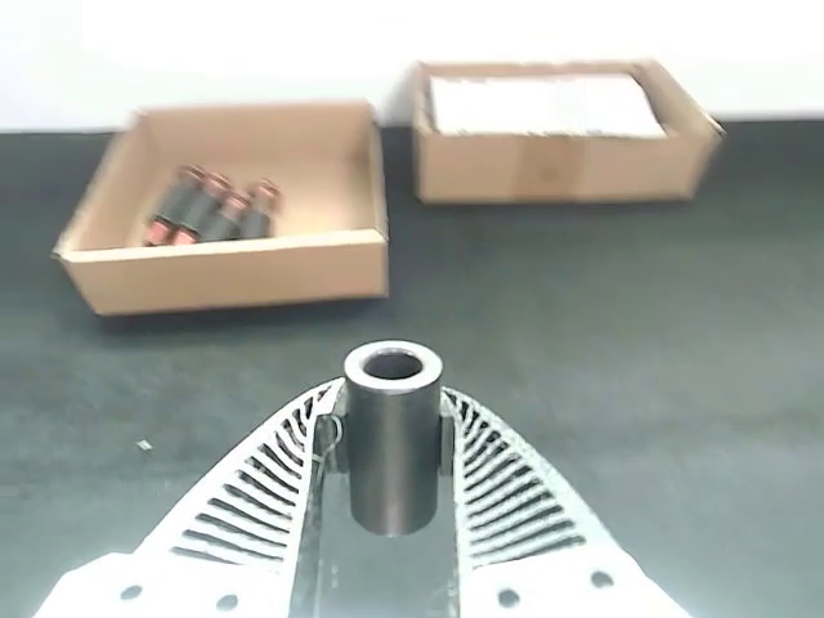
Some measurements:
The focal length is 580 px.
What is the real-world size of the dark metal sleeve @ (399, 498) at its longest? I need it in mm. A rough figure will do. Tell me briefly. I'd say 42 mm.
Planning a pinch grasp on the dark metal sleeve @ (399, 498): how wide is it? I need it in mm. A rough figure will do. Tell me briefly. Probably around 20 mm.
How far away from the viewer does the dark metal sleeve @ (399, 498) sit? I need it in mm. A rough figure will do. Tell me briefly. That's 124 mm.
